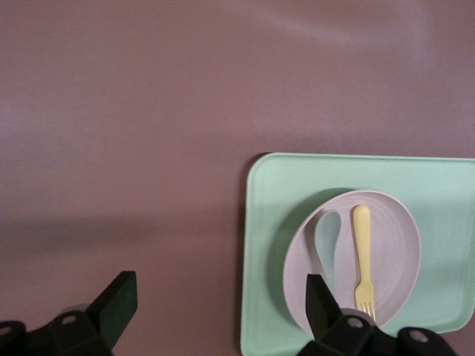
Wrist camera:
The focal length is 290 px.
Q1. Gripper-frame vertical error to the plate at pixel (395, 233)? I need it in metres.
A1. 0.025m down

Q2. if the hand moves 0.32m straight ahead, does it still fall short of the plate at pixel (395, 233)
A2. No

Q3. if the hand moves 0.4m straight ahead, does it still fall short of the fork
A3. No

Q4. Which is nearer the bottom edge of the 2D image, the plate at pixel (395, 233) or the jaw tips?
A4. The jaw tips

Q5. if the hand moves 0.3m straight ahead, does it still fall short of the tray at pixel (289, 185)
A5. No

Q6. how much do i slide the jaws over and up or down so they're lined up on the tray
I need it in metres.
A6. 0.068m to the right, 0.043m up

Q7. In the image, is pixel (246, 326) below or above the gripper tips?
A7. Below

